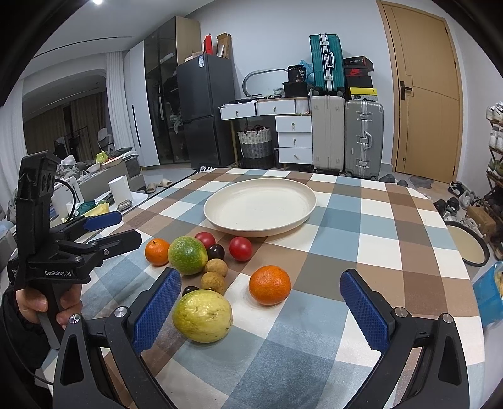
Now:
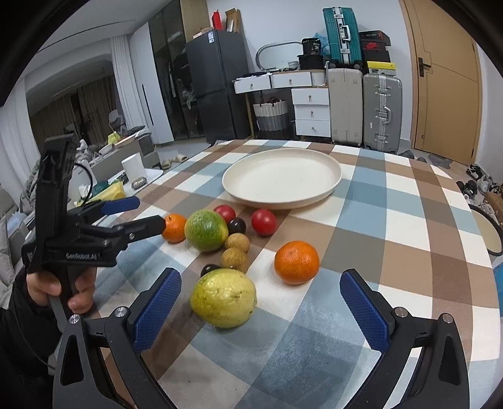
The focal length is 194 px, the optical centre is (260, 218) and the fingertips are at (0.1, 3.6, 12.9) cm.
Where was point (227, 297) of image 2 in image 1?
[205, 314]
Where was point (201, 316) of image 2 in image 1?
[182, 331]
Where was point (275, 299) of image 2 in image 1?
[250, 318]
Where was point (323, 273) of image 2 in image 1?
[295, 294]
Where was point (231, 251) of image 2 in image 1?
[210, 275]
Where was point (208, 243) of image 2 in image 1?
[189, 267]
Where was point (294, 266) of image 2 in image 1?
[266, 288]
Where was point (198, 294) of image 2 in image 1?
[180, 311]
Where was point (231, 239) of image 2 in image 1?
[210, 264]
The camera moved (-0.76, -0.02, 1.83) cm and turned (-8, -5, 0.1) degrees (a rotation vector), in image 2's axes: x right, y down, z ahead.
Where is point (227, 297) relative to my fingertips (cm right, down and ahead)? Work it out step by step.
In image 1: (205, 314)
Lens distortion: too large to triangulate
Depth ≈ 12.5 cm
Right of the camera ≈ -2.3 cm
Down from the camera ≈ 5.5 cm
Offset = (right, down, depth) - fingertips = (-2.3, 5.5, 12.5) - (0.1, 3.6, 12.9) = (-2.4, 1.9, -0.4) cm
Between the fingers? maybe
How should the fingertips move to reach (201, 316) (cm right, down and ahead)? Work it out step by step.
In image 1: (182, 331)
Lens distortion: too large to triangulate
Depth ≈ 12.8 cm
Right of the camera ≈ -4.4 cm
Down from the camera ≈ 7.4 cm
Offset = (right, down, depth) - fingertips = (-4.4, 7.4, 12.8) - (0.1, 3.6, 12.9) = (-4.5, 3.8, -0.1) cm
Between the fingers? no
